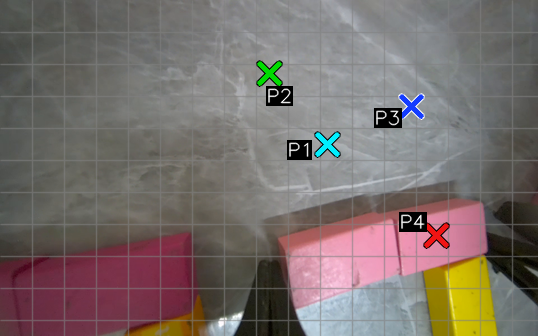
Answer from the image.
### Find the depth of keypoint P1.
Depth: 0.108 metres.

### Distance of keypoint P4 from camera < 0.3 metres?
Yes

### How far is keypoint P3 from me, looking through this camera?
It's roughly 0.119 metres from the lens.

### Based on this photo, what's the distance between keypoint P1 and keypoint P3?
0.062 metres

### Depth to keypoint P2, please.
Looks like 0.102 metres.

